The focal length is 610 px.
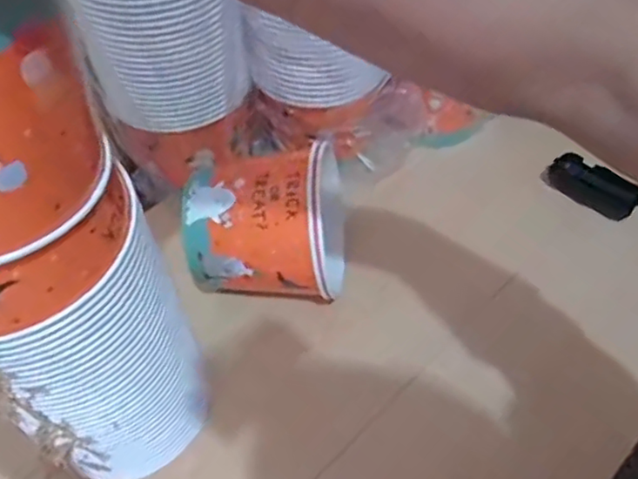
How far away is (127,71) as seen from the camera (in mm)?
624

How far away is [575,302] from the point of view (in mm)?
924

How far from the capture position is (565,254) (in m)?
0.904

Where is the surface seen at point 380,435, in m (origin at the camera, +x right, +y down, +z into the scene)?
(0.063, 0.199, 0.621)

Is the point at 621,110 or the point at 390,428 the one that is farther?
the point at 390,428

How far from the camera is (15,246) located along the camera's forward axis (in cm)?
31.7

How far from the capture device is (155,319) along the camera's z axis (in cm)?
51.3

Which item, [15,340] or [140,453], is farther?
[140,453]

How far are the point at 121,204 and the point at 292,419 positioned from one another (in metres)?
0.321

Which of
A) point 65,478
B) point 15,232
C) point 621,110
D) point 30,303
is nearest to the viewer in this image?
point 621,110

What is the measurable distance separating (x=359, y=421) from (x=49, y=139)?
17.15 inches

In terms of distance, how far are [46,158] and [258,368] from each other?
0.390m

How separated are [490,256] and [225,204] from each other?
0.512 meters

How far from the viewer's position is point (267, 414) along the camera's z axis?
0.621 m

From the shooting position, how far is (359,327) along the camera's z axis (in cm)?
66.0

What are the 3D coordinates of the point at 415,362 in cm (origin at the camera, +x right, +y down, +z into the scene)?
(10.1, 12.9, 63.7)

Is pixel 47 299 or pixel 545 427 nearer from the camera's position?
pixel 47 299

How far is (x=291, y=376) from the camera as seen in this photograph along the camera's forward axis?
640mm

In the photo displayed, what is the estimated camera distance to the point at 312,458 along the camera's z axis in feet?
1.988

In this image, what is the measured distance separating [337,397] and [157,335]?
20.9 centimetres

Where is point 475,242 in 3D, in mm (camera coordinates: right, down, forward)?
(247, 5, 957)

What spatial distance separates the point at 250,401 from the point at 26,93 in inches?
16.58

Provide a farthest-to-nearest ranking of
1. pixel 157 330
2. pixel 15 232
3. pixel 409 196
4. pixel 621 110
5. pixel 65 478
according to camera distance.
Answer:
pixel 409 196 → pixel 65 478 → pixel 157 330 → pixel 15 232 → pixel 621 110
